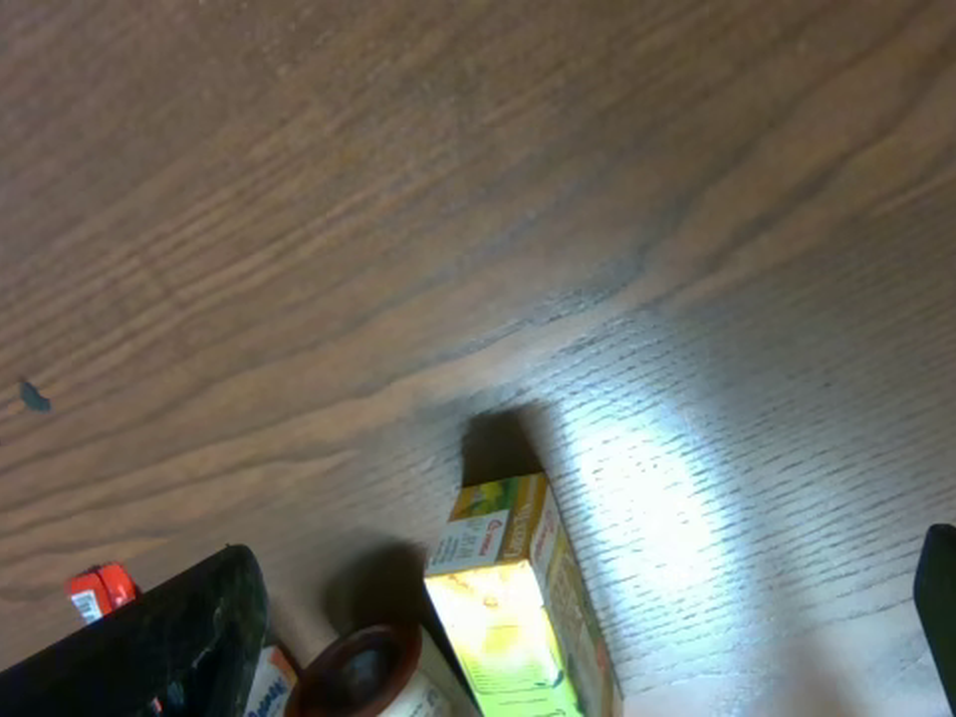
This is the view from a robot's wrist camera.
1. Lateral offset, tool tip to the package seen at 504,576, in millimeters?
My estimate is 24 mm to the left.
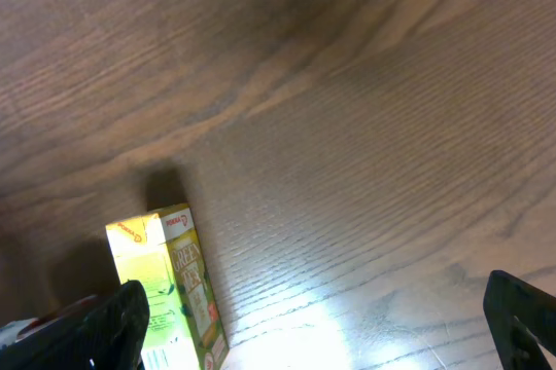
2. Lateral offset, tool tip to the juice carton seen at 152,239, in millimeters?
My estimate is 105 mm to the left.
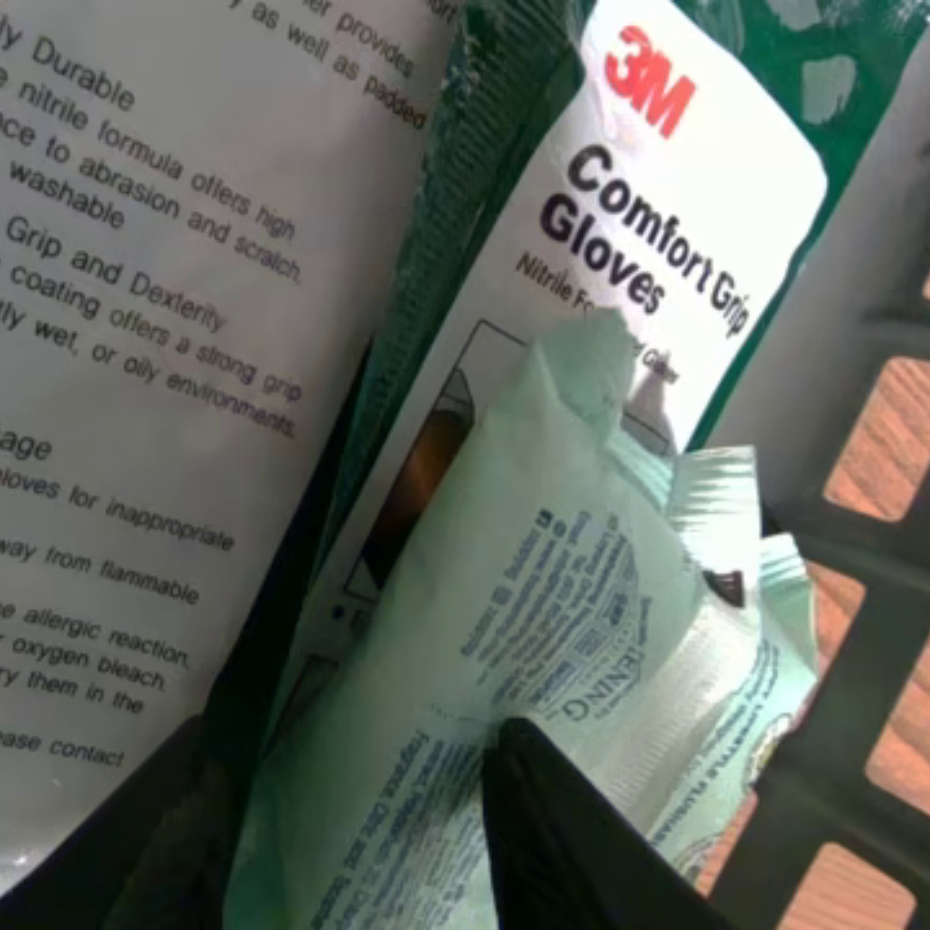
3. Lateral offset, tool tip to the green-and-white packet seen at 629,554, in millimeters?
My estimate is 31 mm to the right.
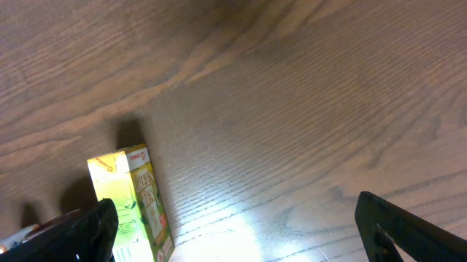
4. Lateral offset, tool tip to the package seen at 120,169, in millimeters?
My estimate is 104 mm to the left.
